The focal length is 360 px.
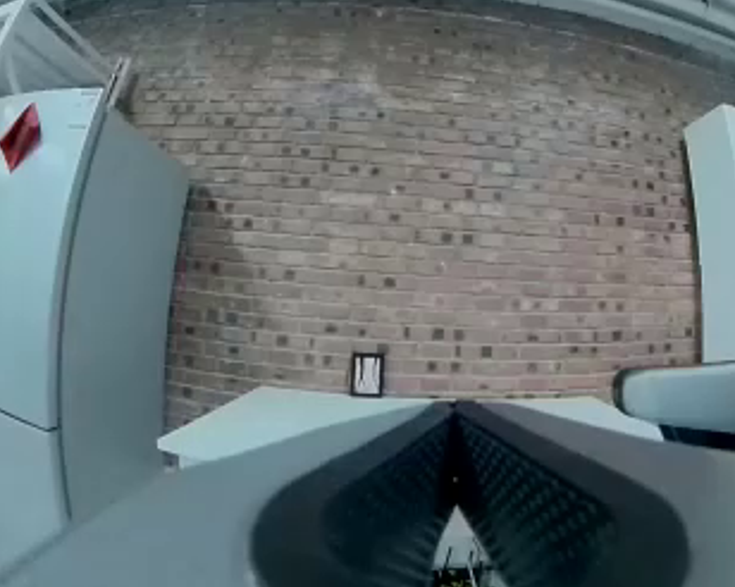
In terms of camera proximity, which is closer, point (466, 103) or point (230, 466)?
point (230, 466)

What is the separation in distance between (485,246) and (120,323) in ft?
4.081

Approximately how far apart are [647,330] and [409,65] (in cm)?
151.4

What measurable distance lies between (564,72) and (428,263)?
1087 millimetres

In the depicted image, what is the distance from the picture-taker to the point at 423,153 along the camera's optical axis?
130.4cm

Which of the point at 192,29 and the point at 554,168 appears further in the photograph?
the point at 192,29

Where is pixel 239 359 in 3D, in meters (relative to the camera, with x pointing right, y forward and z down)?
(-0.472, 1.351, 0.247)

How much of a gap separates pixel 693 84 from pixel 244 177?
2.252 meters

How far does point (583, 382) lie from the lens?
1.230 metres

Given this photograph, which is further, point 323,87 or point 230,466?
point 323,87

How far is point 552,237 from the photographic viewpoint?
1254 mm

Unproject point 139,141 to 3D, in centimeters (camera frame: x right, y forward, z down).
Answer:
(-71.2, 98.4, -42.8)

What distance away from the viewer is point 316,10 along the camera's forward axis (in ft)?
4.474

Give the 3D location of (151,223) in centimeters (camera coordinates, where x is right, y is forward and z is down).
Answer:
(-72.2, 113.5, -20.9)

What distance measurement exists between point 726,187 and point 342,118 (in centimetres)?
159.7

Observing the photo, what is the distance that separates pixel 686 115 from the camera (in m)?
1.190

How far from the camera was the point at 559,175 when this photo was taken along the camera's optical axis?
4.115 ft

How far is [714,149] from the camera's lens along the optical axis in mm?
969

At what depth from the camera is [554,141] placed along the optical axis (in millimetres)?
1257

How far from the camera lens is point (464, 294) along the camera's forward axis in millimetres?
1282

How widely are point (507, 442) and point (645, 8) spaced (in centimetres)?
212.3
